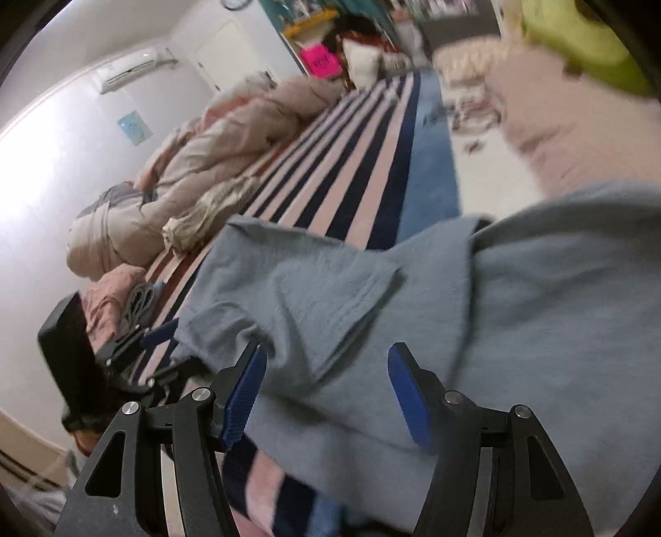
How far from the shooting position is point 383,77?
1.357m

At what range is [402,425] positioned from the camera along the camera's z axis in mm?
111

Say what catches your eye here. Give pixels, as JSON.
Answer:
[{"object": "air conditioner", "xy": [132, 68]}]

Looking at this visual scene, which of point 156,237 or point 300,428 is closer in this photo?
point 300,428

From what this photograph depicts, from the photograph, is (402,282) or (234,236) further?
(234,236)

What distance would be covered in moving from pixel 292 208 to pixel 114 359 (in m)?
0.340

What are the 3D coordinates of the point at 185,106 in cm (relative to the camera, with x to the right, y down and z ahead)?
(-174.5, -218.6, 226.3)

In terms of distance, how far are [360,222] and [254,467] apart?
10.87 inches

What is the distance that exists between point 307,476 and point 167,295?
0.451 meters

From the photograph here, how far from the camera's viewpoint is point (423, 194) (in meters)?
0.275

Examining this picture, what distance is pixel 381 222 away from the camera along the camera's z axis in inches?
10.89

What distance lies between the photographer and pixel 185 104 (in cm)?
226.5

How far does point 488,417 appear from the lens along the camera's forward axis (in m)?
0.061

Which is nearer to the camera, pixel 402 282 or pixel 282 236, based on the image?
pixel 402 282

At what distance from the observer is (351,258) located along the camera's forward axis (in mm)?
176

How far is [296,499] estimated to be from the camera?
0.421 feet

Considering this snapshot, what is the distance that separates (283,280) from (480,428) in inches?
6.33

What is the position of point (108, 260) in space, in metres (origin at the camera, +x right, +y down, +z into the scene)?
(-0.667, -0.064, 0.574)
